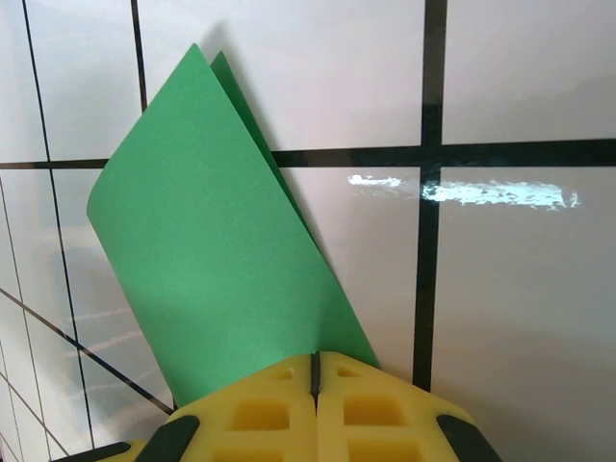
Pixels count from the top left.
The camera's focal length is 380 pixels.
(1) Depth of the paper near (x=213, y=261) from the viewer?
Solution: 11.4 cm
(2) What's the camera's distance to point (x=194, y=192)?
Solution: 11.2 cm
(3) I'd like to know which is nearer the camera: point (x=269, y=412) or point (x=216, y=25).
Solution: Point (x=269, y=412)
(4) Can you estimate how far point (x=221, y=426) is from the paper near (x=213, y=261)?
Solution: 5.9 cm
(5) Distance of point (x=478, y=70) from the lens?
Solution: 6.2 cm
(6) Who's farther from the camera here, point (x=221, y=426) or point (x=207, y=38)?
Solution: Point (x=207, y=38)
